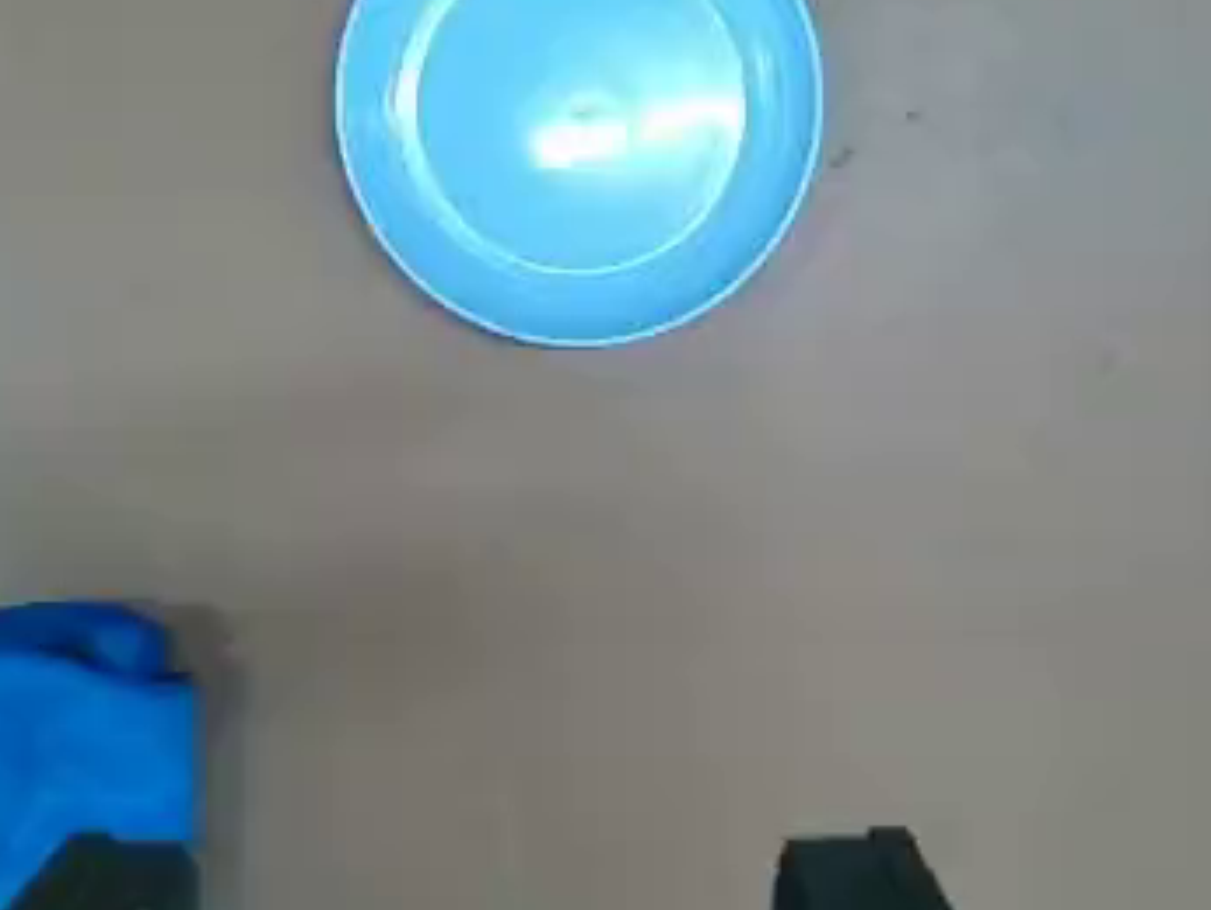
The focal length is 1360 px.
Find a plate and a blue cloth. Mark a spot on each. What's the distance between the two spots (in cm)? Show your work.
Plate: at (582, 43), depth: about 56.2 cm
Blue cloth: at (68, 708), depth: about 57.0 cm
Offset across the image: about 35.3 cm
Depth offset = 57.0 - 56.2 = 0.8 cm
Straight-line distance = sqrt(offset across the image^2 + depth offset^2) = sqrt(35.3^2 + 0.8^2) = 35.3 cm
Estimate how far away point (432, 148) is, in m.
0.57
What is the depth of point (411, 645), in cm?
60.2
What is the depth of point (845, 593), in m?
0.60
